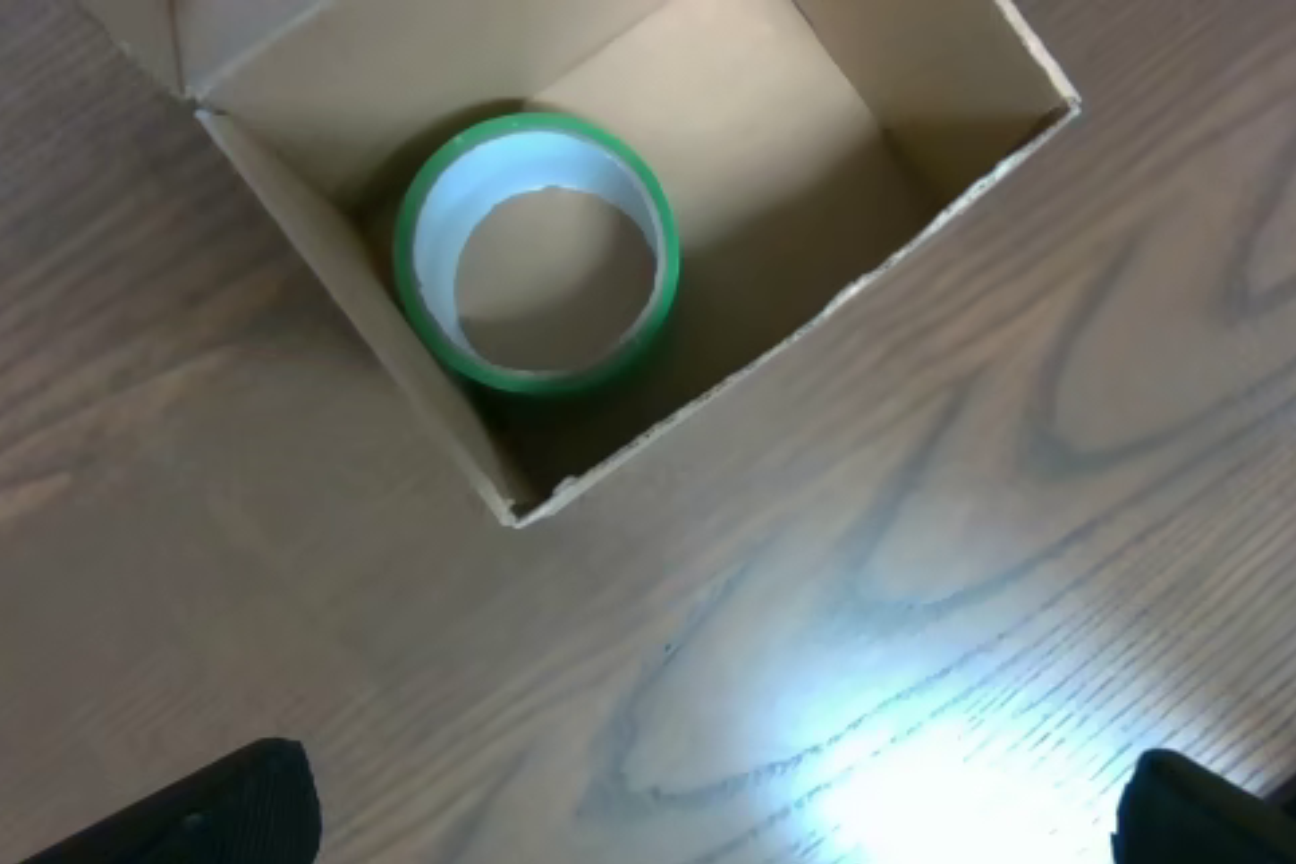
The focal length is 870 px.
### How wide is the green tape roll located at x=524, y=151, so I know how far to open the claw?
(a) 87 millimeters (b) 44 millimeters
a

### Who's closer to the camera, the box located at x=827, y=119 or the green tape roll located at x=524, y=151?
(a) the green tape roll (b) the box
a

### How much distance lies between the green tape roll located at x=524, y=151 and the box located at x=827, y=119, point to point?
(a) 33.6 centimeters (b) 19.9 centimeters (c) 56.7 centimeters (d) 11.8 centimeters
d

